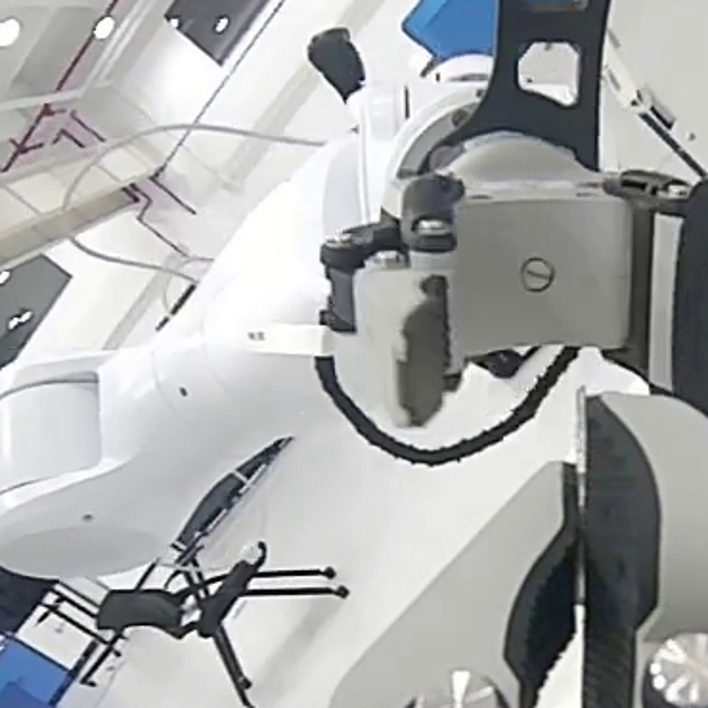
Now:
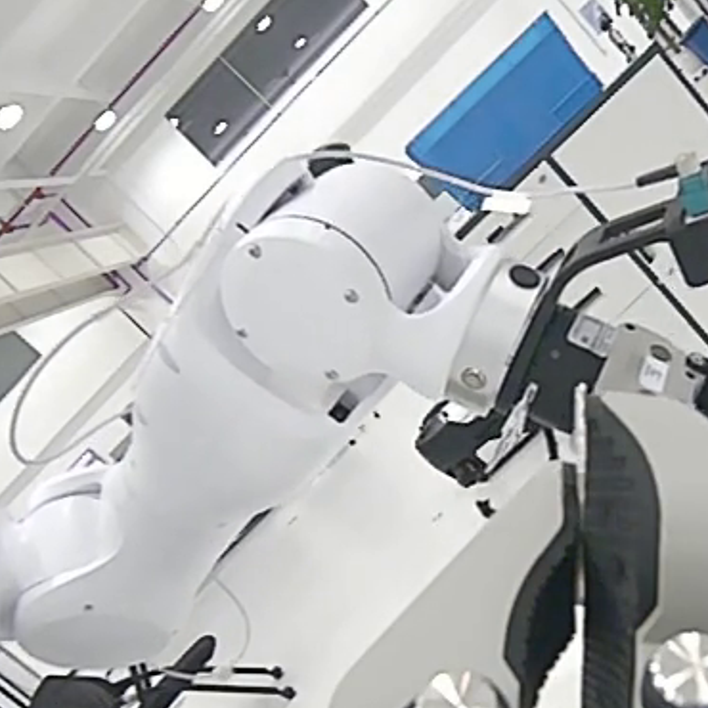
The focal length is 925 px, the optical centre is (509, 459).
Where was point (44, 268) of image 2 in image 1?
[63, 187]
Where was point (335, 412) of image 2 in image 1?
moved
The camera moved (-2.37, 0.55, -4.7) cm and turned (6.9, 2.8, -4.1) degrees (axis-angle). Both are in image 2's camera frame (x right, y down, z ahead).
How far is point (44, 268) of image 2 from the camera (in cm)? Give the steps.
In image 1: (63, 187)
Lens distortion: too large to triangulate
Depth ≈ 619.4 cm
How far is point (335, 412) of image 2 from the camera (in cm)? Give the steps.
In image 1: it moved, so can't triangulate
Depth ≈ 46.1 cm
